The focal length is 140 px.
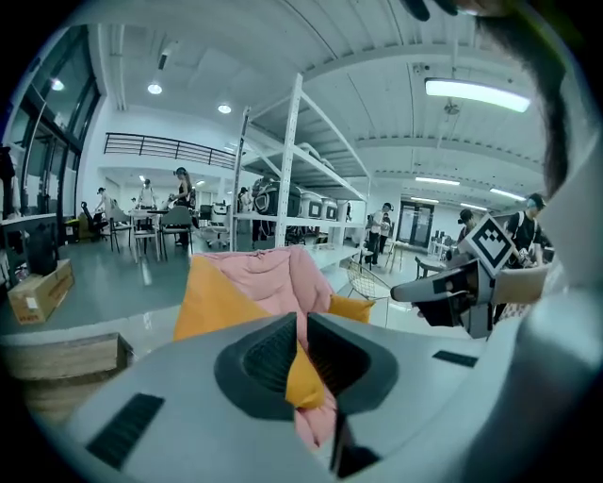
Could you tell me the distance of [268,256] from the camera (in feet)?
2.301

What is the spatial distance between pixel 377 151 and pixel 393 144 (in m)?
0.566

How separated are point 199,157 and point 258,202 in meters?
5.234

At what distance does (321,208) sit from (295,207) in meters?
0.473

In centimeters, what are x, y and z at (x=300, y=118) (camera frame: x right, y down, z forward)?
(-2.0, -98.3, 92.2)

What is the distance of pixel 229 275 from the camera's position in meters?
0.549

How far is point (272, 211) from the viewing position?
3.059 feet

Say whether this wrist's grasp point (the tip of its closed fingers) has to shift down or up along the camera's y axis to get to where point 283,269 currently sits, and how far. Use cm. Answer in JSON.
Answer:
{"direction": "down", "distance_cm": 9.4}

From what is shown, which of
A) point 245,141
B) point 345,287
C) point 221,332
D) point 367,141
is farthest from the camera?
point 367,141

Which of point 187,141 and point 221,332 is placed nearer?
point 221,332

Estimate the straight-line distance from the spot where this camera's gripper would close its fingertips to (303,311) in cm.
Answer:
70.2

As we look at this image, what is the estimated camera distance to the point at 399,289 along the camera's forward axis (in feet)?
0.560

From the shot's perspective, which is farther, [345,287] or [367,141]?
[367,141]

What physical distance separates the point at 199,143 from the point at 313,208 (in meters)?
5.427

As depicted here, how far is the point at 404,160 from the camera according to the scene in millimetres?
2719

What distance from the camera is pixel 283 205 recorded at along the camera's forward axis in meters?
0.749

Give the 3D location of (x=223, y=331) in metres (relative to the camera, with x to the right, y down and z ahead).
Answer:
(-0.047, 0.054, 0.070)

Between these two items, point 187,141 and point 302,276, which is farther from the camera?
point 187,141

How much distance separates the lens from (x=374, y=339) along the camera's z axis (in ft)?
0.199

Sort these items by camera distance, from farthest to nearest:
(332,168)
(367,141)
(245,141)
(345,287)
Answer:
(367,141)
(345,287)
(332,168)
(245,141)

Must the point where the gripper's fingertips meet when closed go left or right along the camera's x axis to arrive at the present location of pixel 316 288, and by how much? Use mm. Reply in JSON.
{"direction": "right", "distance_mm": 66}

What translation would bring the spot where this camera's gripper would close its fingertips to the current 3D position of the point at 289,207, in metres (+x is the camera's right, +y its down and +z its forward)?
(-0.101, -0.304, 0.902)

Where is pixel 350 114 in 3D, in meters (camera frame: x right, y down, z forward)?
(0.776, -2.039, 1.759)

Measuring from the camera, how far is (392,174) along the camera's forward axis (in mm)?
3567

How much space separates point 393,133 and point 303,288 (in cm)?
302.6

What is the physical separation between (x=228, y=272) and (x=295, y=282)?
36.4 centimetres

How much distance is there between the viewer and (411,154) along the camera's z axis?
2.346 meters
